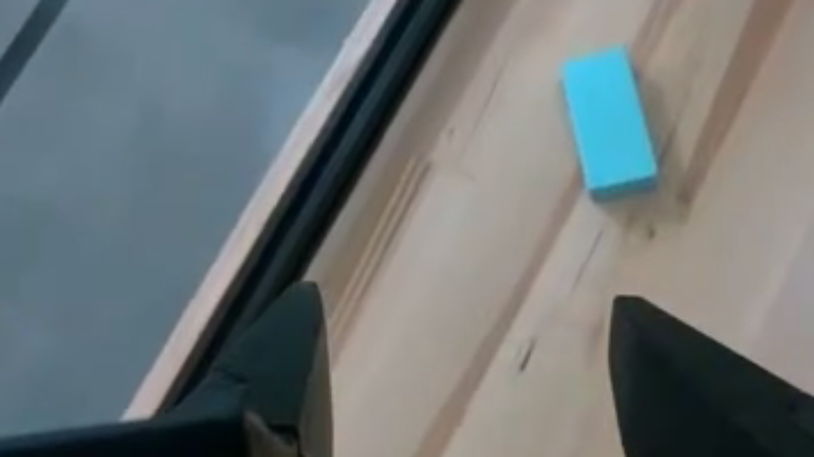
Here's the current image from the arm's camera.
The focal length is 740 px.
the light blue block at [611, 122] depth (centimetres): 30.7
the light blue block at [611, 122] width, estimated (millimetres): 31
